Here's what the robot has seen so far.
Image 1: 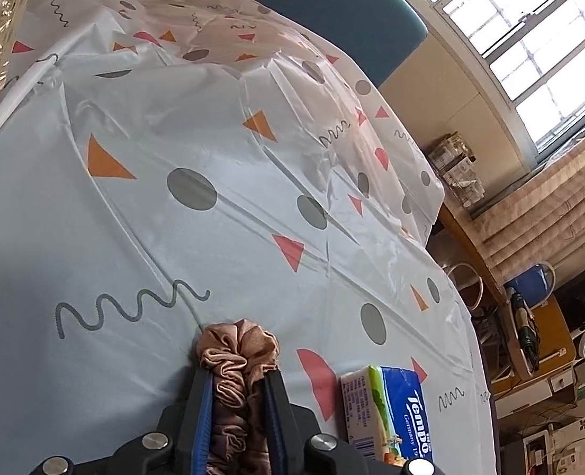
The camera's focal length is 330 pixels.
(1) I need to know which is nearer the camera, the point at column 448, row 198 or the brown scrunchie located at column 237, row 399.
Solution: brown scrunchie located at column 237, row 399
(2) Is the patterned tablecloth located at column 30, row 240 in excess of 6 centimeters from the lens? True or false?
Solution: true
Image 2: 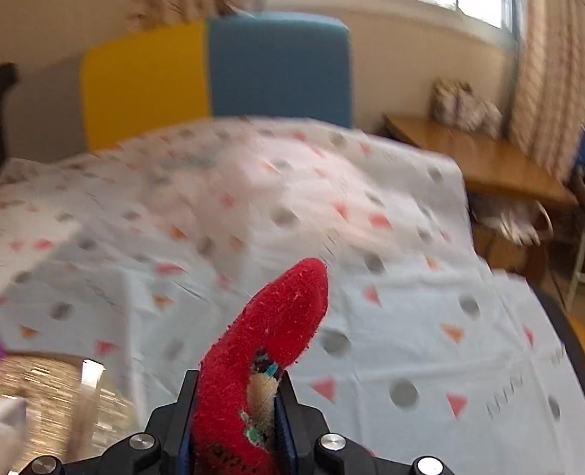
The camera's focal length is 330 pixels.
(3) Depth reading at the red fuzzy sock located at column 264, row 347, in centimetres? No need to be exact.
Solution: 10
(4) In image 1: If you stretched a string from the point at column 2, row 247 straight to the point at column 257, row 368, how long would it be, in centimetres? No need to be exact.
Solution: 11
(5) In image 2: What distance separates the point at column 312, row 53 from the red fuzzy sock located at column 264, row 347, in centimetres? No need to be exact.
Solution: 87
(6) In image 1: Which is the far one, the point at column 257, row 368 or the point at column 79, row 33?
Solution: point at column 79, row 33
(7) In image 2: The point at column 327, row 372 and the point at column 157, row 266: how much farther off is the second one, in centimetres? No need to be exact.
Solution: 11
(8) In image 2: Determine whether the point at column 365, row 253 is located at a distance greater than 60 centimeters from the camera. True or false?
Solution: false
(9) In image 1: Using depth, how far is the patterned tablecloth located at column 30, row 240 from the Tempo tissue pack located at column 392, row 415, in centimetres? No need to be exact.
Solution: 18
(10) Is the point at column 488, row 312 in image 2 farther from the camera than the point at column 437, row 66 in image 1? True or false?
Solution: false
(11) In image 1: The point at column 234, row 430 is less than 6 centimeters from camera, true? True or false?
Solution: false
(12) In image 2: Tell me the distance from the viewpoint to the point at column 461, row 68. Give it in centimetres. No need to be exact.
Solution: 103
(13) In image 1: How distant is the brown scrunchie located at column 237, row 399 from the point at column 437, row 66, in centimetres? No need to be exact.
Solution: 126
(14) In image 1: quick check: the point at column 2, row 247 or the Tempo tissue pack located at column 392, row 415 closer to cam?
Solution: point at column 2, row 247
